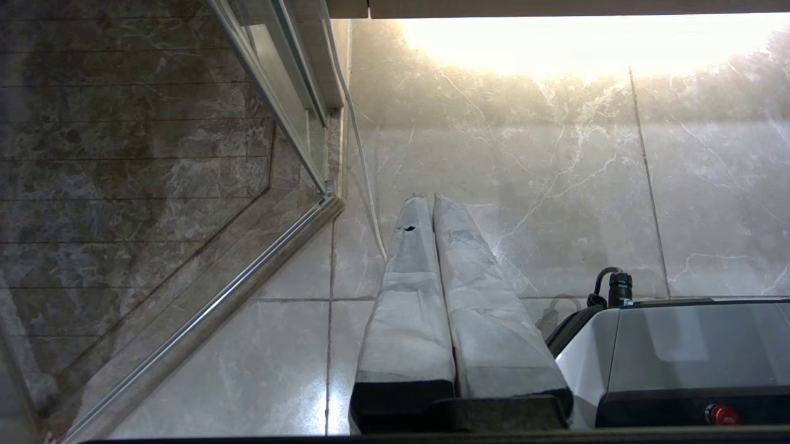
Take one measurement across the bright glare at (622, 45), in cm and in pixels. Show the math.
Physical size ~ 70.6 cm
Opposite edges: (416, 48), (765, 43)
Size in pixels = sqrt((765 - 416)**2 + (48 - 43)**2) = 349 px
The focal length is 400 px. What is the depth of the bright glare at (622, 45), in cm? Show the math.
Depth = focal length * physical size / size in pixels = 400 * 70.6 / 349 = 80.9 cm
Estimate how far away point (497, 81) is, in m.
0.78
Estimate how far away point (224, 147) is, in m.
0.73
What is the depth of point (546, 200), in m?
0.72
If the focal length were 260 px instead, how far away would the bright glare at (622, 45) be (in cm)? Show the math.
Depth = focal length * physical size / size in pixels = 260 * 70.6 / 349 = 52.6 cm
